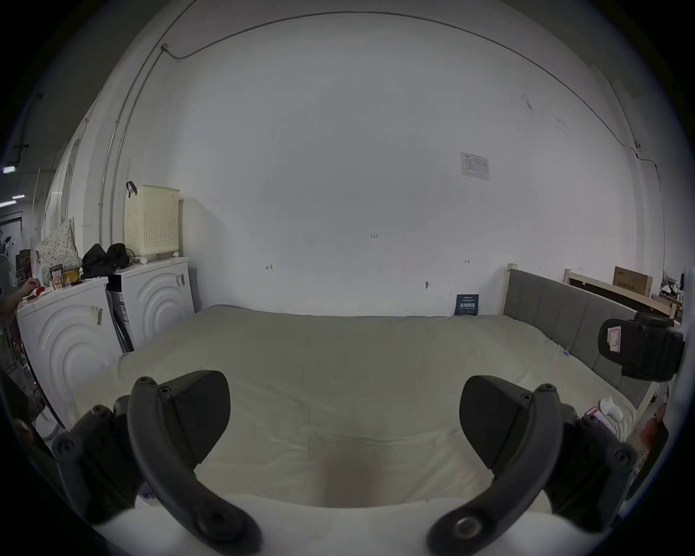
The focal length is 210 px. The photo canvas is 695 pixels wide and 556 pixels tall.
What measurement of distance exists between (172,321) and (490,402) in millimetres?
1460

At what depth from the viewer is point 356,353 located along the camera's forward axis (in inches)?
30.61

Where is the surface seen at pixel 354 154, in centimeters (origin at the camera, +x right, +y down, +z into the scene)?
(3.7, -72.9, 106.4)

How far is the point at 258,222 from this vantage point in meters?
1.170

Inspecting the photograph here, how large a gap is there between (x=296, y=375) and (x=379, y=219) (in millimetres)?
913

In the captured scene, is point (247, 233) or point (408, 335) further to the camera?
point (247, 233)

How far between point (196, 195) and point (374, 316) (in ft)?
4.922

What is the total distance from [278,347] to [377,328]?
1.602ft

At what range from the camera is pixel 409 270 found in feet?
3.902

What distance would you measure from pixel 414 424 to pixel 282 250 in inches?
43.57

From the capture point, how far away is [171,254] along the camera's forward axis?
1.091 metres

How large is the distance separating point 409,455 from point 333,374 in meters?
0.364

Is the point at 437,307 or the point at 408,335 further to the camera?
the point at 437,307

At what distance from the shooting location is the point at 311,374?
62.5 centimetres

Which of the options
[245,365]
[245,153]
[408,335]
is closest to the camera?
[245,365]

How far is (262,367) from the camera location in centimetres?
63.3

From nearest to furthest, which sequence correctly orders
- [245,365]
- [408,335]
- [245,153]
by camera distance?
[245,365]
[408,335]
[245,153]

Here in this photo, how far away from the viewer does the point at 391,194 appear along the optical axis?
1.105m

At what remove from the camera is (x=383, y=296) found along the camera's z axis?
4.013 feet

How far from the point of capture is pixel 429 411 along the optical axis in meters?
0.458

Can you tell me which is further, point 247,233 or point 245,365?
point 247,233

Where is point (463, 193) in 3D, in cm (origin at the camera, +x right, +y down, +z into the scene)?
(71.5, -53.3, 107.7)

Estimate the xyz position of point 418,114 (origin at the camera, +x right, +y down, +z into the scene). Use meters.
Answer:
(0.448, -1.046, 0.978)
